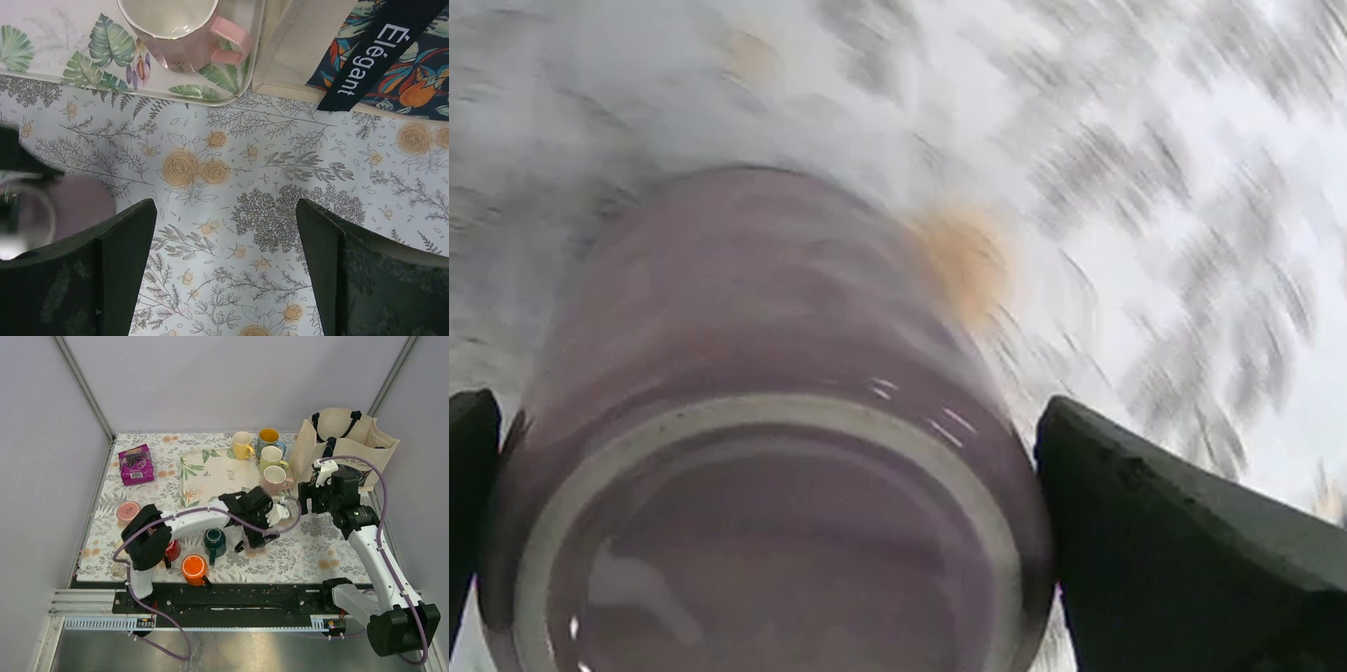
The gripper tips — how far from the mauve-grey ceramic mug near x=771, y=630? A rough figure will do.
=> 4 centimetres
